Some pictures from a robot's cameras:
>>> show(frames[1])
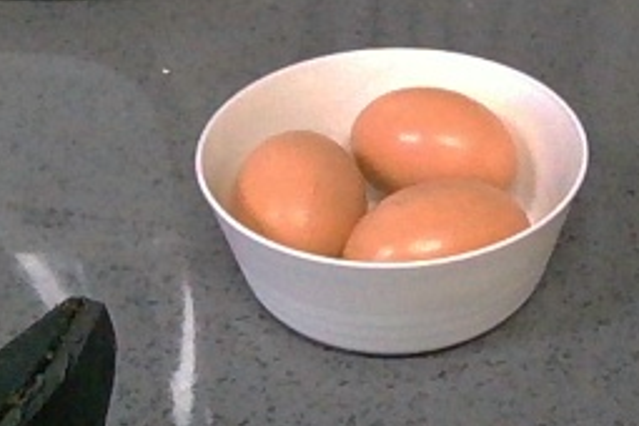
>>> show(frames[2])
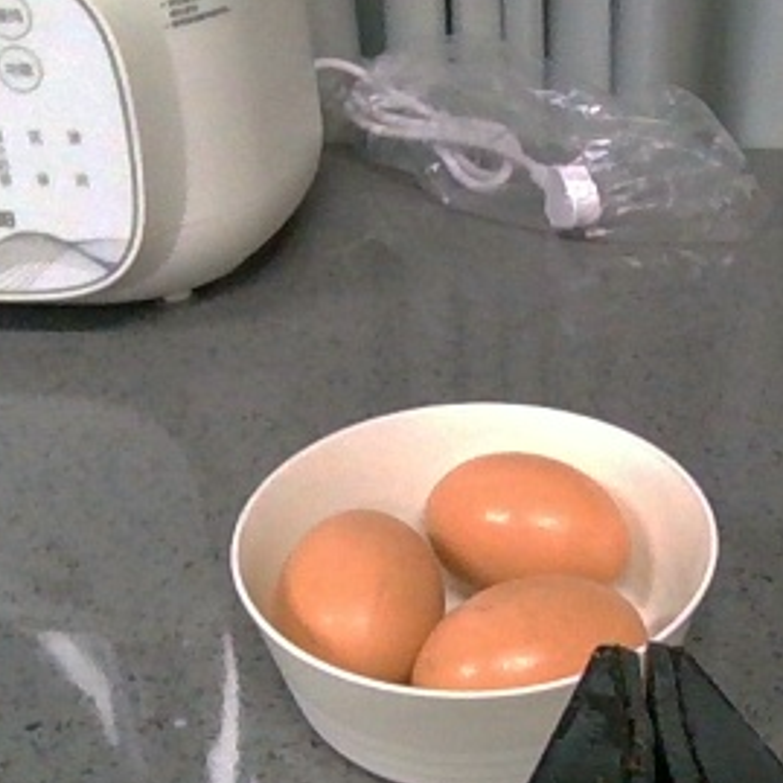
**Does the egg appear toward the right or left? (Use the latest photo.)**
right

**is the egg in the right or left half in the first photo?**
right

